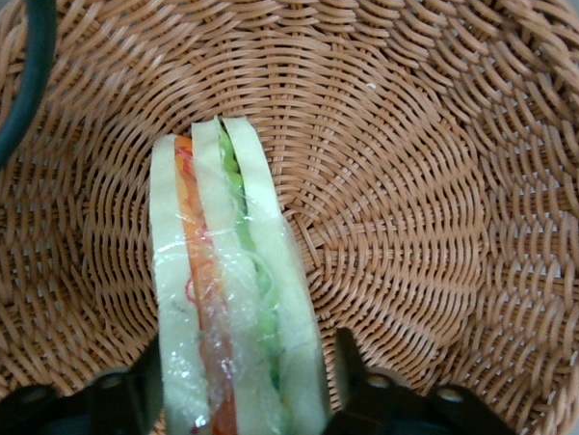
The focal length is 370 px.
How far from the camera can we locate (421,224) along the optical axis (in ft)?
0.63

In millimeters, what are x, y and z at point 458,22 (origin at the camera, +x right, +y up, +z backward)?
(70, 81, -156)

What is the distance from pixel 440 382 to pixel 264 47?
198mm

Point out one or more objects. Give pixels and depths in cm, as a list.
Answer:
- sandwich [224,276]: 12.3 cm
- round brown wicker basket [408,178]: 18.8 cm

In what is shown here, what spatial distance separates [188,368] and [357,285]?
0.362 feet

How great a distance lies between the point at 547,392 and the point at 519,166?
10.3cm

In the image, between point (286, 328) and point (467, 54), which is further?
point (467, 54)

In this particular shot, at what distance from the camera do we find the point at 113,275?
201 mm

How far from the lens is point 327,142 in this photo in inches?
7.42

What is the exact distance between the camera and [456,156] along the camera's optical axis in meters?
0.19

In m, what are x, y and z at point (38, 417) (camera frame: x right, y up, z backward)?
(-0.066, -0.052, -0.096)

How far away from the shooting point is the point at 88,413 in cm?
9.7

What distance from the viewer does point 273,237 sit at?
0.445ft

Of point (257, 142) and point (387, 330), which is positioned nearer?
point (257, 142)

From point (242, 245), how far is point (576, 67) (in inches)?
5.53

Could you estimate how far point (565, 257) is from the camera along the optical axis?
0.17 m

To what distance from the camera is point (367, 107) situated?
186mm

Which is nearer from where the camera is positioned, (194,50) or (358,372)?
(358,372)
